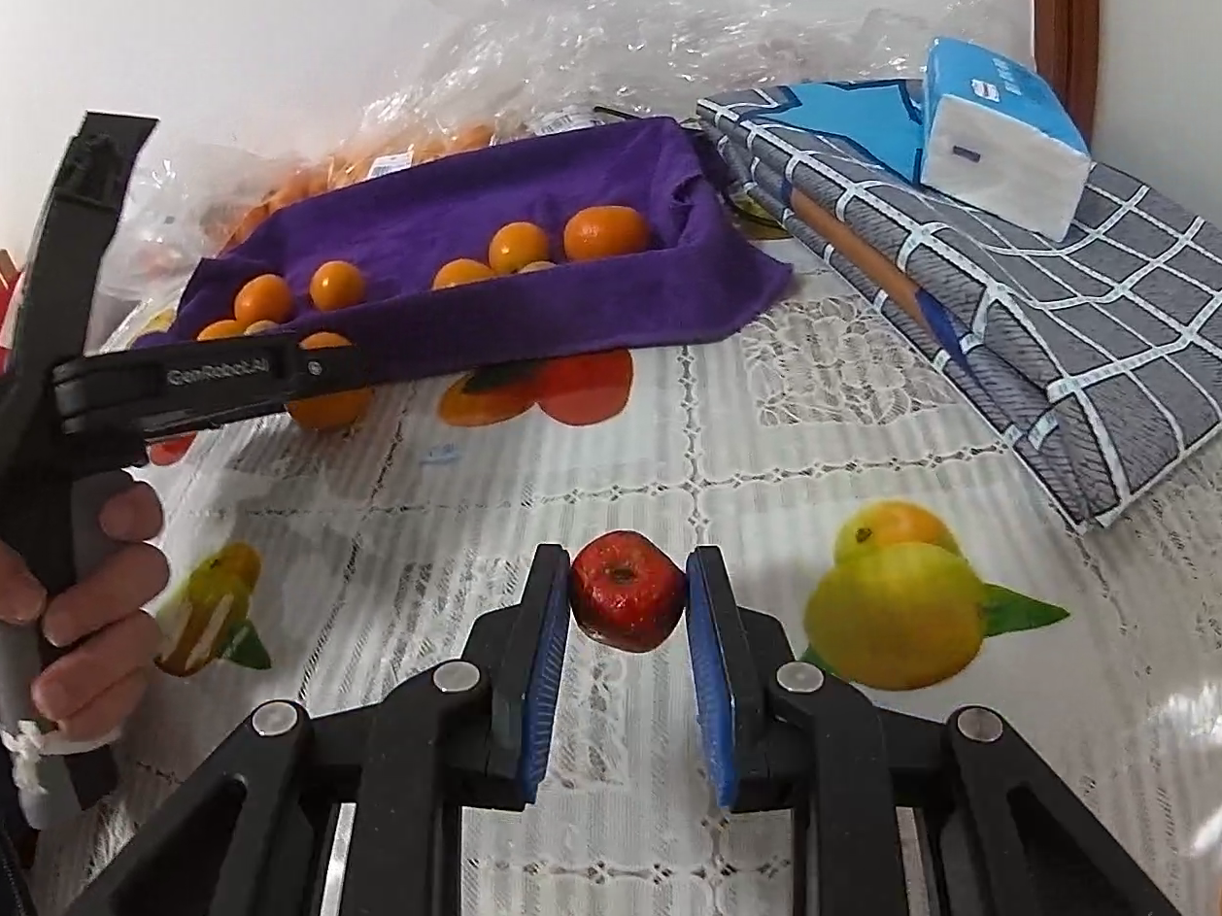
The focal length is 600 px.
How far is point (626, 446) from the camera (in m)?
0.214
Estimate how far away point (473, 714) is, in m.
0.069
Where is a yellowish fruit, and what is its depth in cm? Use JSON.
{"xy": [894, 617], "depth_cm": 14.7}
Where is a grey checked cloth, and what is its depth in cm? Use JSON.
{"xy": [1109, 350], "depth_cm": 16.6}
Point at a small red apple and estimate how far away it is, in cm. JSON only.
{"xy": [628, 591], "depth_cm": 10.4}
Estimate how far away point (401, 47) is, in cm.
46.8
